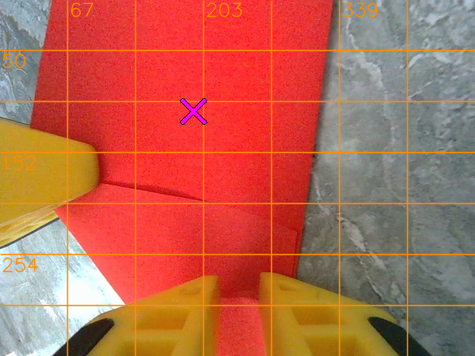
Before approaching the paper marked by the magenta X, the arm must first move 15 millimeters to the left and 52 millimeters up.
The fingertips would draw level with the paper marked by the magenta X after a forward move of 22 millimeters.
